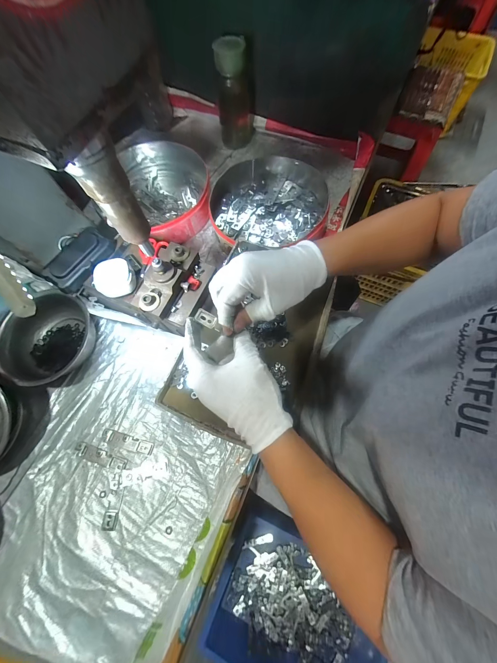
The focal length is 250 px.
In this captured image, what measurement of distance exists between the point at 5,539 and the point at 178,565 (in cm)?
26.2

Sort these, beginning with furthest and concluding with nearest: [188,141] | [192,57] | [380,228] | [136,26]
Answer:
[188,141] > [192,57] > [380,228] > [136,26]

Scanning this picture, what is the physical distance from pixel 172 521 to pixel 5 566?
24.3 cm

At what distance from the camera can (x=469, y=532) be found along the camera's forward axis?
15.8 centimetres

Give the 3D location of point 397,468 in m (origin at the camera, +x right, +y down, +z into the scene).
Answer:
(0.126, 0.116, 0.208)

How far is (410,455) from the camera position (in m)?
0.199

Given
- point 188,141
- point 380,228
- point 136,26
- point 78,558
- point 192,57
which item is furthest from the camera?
point 188,141

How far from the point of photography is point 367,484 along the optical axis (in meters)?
0.312

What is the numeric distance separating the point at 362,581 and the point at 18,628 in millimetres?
457

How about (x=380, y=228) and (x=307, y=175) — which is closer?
(x=380, y=228)

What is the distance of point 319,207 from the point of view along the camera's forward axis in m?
0.551

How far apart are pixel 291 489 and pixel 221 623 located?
3.071 feet

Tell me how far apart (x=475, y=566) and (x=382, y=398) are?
0.123 m

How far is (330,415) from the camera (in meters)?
0.365

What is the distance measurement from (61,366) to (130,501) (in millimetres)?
270

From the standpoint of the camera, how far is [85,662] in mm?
316

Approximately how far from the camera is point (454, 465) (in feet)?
0.570

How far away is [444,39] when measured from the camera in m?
1.236

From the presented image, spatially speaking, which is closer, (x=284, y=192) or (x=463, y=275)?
(x=463, y=275)

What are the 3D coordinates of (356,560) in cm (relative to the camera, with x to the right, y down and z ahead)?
(9.5, 20.3, 21.9)

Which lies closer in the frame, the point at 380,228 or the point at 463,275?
the point at 463,275

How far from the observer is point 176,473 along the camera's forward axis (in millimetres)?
390

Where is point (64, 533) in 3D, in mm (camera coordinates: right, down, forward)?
(-273, 299, 366)
